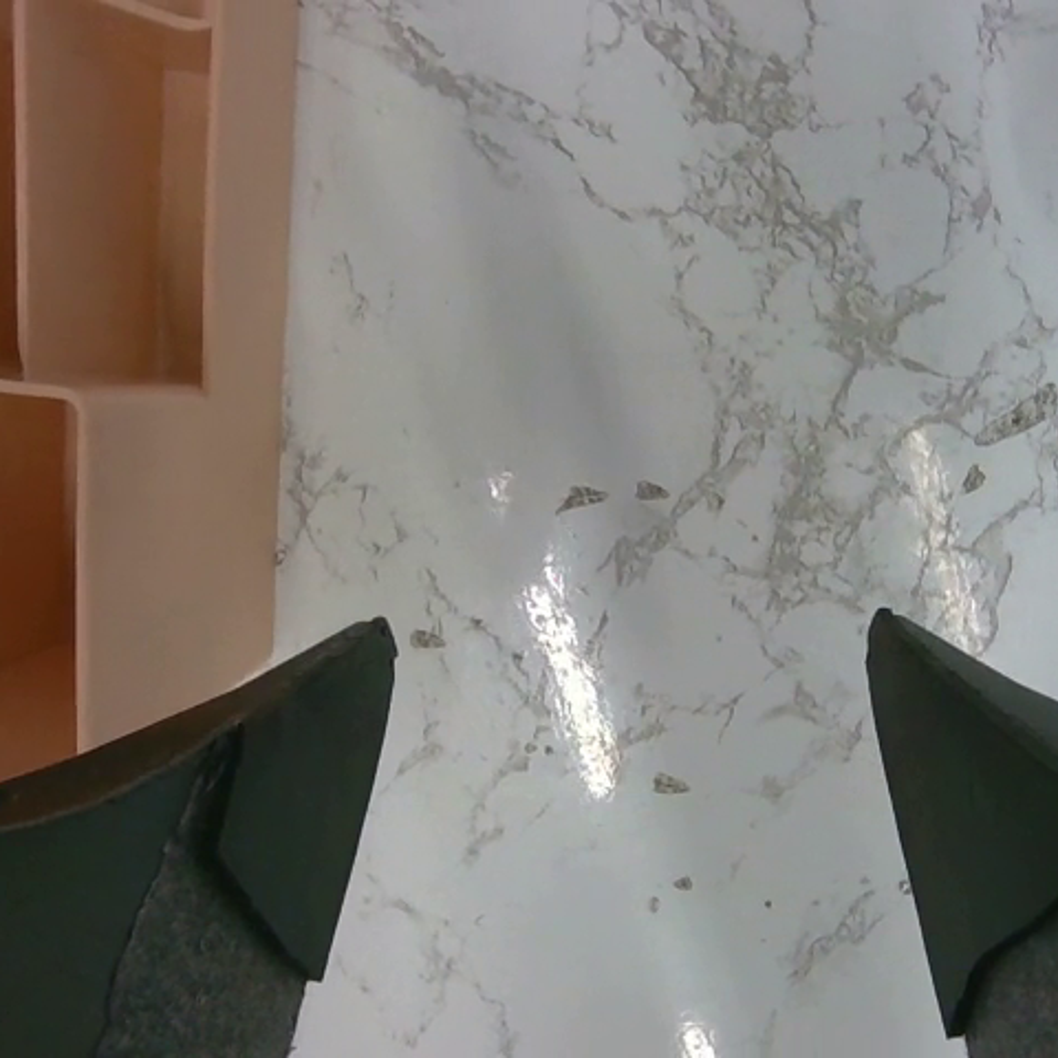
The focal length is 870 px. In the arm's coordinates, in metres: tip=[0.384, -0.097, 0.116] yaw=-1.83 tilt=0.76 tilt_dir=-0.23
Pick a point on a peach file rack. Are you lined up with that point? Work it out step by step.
Peach file rack: at (106, 137)
Spot straight below the gripper: (641, 553)
Gap right in the picture ≈ -0.123 m
Gap up in the picture ≈ 0.105 m
Picture right, in the arm's axes = (cos(yaw), sin(yaw)) = (cos(-1.83), sin(-1.83)) = (-0.256, -0.967)
Picture up, in the arm's axes = (-sin(yaw), cos(yaw)) = (0.967, -0.256)
Move = gap right × picture right + gap up × picture up = -0.123 × (-0.256, -0.967) + 0.105 × (0.967, -0.256) = (0.133, 0.092) m
Goal = tip + move = (0.384, -0.097) + (0.133, 0.092) = (0.517, -0.005) m
Length of the move = √(0.133² + 0.092²) = 0.162 m
Lined up (within 0.02 m)? 0.162 ≥ 0.02, so no
